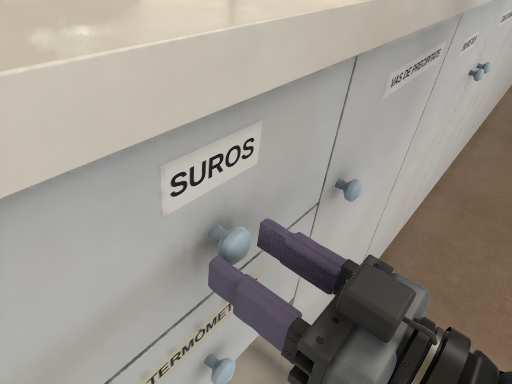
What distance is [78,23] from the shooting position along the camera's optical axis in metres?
0.168

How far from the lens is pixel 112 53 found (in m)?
0.145

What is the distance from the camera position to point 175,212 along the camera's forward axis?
25.6 cm

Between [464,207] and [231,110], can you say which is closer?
[231,110]

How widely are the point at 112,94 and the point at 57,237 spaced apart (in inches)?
3.27

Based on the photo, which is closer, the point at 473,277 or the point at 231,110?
the point at 231,110

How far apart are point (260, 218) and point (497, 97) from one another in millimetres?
2495

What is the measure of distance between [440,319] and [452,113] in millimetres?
676

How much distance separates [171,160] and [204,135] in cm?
2.9

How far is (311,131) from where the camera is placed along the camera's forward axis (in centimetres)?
37.1

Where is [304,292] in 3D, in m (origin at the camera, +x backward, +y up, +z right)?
(-0.651, -0.175, 0.084)

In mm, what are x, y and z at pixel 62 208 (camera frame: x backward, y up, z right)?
(-183, -8, -95)

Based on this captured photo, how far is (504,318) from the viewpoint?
1.279m

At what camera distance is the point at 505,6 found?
0.965 m

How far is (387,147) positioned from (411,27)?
0.891ft

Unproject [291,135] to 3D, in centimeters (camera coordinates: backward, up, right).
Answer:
(-34.1, 5.2, 3.2)

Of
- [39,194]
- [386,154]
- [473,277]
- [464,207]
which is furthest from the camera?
[464,207]

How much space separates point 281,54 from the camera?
0.771 ft

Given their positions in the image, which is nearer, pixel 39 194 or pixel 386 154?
pixel 39 194

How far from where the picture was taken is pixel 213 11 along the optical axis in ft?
0.696

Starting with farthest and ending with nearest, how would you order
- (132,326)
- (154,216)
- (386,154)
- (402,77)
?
(386,154) > (402,77) > (132,326) > (154,216)

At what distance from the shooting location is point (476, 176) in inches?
79.18

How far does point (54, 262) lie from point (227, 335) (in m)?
0.294
